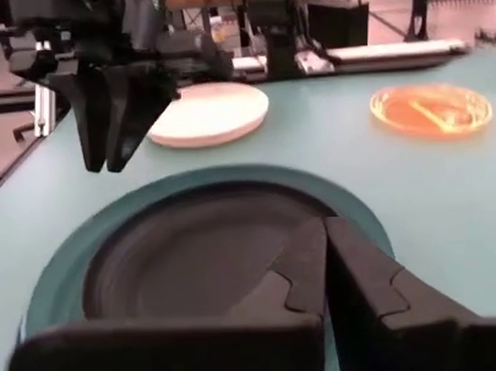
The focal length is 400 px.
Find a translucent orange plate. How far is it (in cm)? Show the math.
Pixel: (434, 110)
Edges: (371, 111), (491, 111)
Apparent size = 491 - 371 = 120 px
Actual size: about 15.6 cm
Depth = focal length * actual size / apparent size = 400 * 15.6 / 120 = 52.0 cm
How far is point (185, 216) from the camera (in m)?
0.337
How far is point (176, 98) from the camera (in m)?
0.307
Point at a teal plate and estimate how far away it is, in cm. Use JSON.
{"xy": [56, 300], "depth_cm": 26.5}
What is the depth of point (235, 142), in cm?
51.0
